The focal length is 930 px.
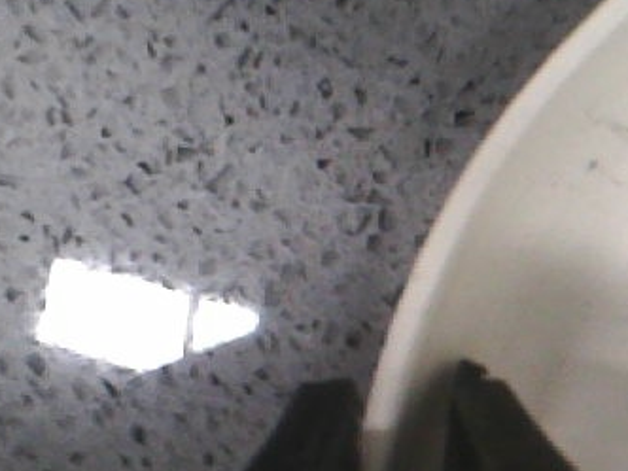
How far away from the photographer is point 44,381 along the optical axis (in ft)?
0.45

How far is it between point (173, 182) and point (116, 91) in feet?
0.05

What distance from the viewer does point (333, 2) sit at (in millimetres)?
130

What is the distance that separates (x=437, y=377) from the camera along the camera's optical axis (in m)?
0.12

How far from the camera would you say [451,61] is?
12.9 cm

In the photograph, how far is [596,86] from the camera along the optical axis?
115 mm

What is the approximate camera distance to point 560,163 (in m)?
0.12

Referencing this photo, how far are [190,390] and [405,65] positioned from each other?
5.6 centimetres

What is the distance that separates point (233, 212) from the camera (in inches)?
5.23

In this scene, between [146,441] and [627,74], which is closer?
[627,74]

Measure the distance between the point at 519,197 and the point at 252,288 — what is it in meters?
0.04

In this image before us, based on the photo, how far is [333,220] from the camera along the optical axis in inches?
5.19

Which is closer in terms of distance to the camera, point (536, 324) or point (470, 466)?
point (470, 466)

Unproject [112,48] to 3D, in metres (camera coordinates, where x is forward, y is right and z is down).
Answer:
(0.133, -0.028, -0.026)

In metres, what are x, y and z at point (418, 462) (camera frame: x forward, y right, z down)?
(0.119, 0.014, 0.029)

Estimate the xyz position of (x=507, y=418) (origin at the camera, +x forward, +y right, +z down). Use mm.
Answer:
(103, 22, 21)

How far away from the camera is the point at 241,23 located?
131mm

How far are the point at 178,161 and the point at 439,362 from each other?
4.6cm
